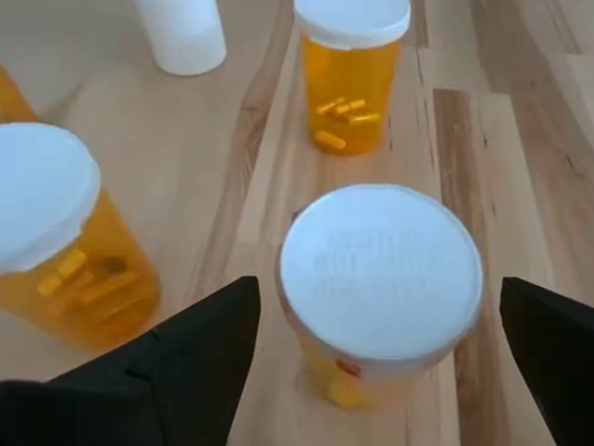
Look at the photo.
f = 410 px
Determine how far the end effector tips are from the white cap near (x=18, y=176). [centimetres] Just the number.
9.8

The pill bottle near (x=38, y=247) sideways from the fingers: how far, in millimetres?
left 83

